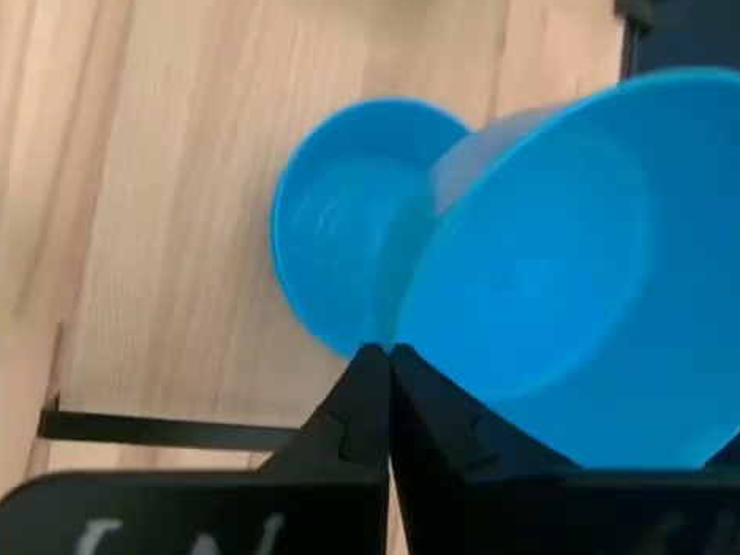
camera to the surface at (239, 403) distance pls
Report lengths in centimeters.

24.0 cm

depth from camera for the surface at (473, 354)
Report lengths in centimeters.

15.7 cm

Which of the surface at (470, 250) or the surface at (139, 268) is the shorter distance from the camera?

The surface at (470, 250)

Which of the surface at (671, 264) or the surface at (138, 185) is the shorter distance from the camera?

The surface at (671, 264)

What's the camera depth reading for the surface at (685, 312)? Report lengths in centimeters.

15.9 cm

